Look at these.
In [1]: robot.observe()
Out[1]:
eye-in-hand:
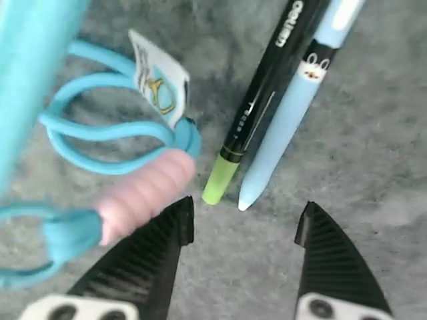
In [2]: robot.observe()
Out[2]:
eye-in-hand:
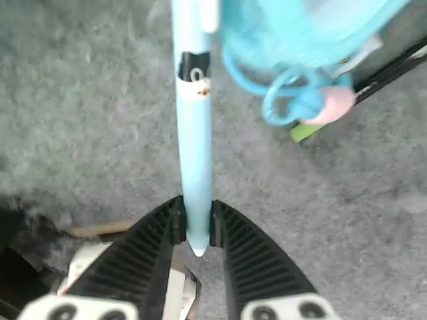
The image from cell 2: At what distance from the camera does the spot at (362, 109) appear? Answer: 183 millimetres
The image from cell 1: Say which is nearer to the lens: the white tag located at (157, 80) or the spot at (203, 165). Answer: The white tag located at (157, 80)
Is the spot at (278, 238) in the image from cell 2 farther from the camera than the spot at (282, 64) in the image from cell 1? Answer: Yes
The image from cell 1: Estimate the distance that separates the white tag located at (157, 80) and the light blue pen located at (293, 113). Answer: 55 millimetres
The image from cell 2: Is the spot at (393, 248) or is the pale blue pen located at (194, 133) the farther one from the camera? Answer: The spot at (393, 248)
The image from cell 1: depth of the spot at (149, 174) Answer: 92 millimetres
